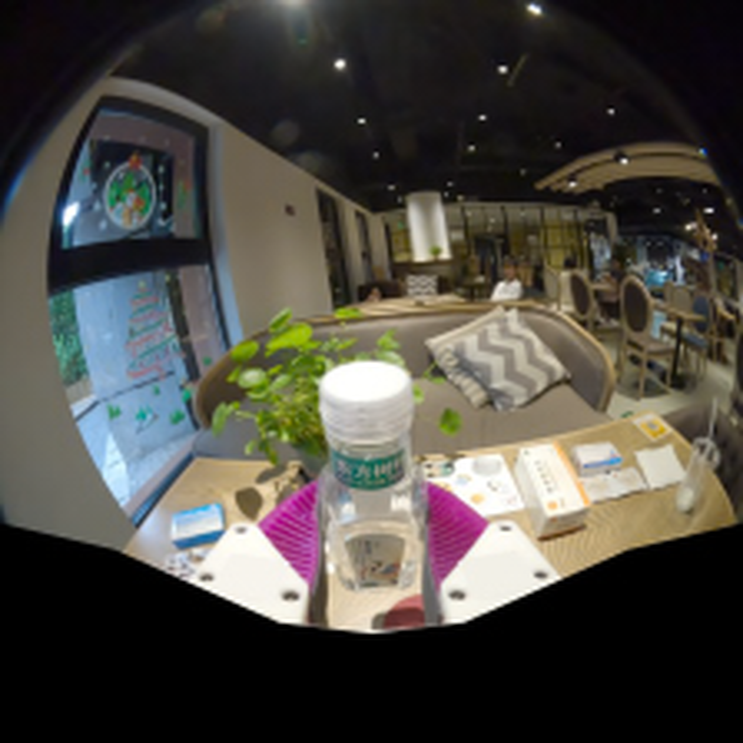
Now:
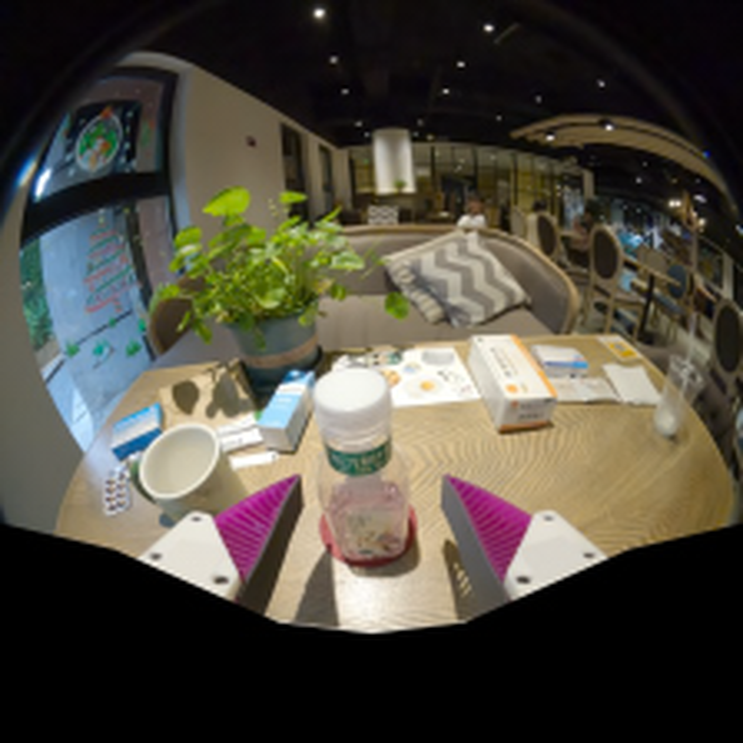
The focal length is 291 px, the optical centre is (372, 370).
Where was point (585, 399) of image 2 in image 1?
[616, 495]
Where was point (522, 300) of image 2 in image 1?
[562, 376]
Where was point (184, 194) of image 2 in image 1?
[226, 265]
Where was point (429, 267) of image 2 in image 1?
[472, 350]
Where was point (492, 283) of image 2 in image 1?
[533, 363]
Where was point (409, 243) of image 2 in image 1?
[452, 325]
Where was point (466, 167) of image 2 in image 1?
[496, 226]
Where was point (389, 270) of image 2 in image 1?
[433, 353]
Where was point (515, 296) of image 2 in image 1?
[555, 373]
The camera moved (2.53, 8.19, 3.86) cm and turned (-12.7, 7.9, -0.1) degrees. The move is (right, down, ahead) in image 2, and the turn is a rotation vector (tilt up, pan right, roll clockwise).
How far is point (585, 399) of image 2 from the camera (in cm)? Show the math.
Match in image 1: (616, 495)
Lens distortion: too large to triangulate
Depth ≈ 34.6 cm
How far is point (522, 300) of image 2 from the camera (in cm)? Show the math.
Match in image 1: (562, 376)
Lens distortion: too large to triangulate
Depth ≈ 110.1 cm
